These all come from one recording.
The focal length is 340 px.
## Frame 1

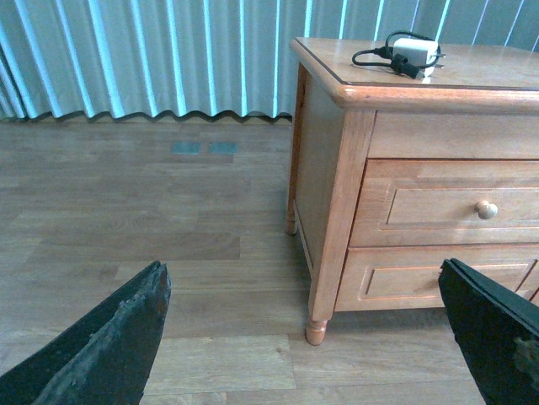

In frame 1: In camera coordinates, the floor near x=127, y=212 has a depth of 41.9 inches.
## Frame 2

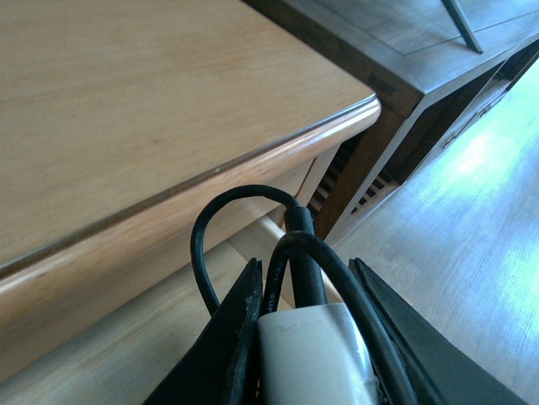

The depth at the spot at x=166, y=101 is 7.0 inches.
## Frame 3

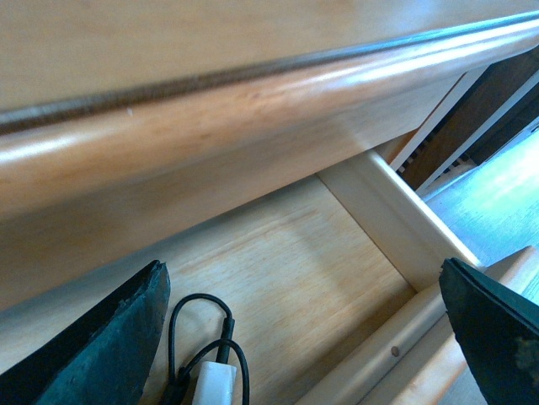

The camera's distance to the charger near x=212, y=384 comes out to 8.1 inches.
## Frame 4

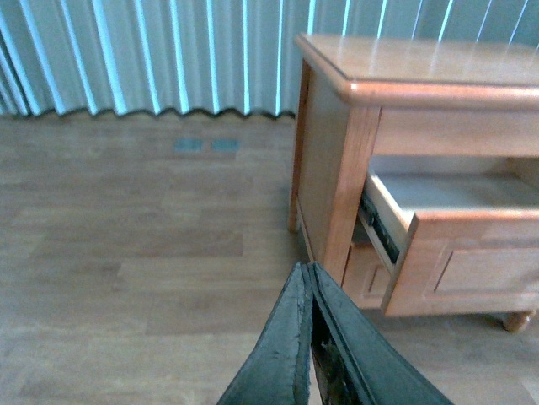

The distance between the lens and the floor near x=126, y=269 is 33.0 inches.
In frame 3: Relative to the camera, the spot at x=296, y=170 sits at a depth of 7.5 inches.
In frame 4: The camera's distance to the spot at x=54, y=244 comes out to 36.0 inches.
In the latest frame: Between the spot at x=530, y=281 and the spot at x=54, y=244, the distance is 40.8 inches.
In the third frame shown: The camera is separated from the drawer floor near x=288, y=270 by 11.7 inches.
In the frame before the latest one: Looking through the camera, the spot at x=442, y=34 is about 5.8 inches away.
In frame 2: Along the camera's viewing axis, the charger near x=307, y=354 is 2.7 inches out.
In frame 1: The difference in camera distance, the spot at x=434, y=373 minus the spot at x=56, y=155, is -31.3 inches.
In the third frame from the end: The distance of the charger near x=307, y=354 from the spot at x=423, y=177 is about 46.6 inches.
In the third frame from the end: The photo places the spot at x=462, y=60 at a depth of 17.5 inches.
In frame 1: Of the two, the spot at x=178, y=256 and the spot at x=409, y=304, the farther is the spot at x=178, y=256.
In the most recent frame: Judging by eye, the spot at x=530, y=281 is 14.9 inches from the camera.
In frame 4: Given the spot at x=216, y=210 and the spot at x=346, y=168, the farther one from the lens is the spot at x=216, y=210.
